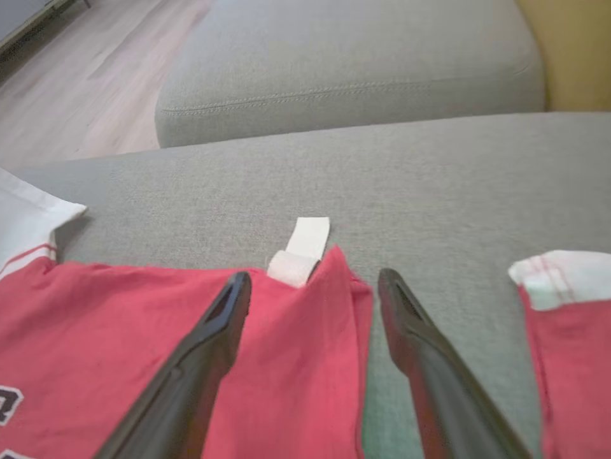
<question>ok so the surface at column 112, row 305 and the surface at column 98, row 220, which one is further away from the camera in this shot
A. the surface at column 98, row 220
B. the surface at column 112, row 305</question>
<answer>A. the surface at column 98, row 220</answer>
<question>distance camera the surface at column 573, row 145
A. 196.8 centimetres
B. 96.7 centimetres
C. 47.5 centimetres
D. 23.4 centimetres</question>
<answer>D. 23.4 centimetres</answer>
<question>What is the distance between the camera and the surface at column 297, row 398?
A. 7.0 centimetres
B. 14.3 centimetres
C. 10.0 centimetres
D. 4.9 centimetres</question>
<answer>B. 14.3 centimetres</answer>
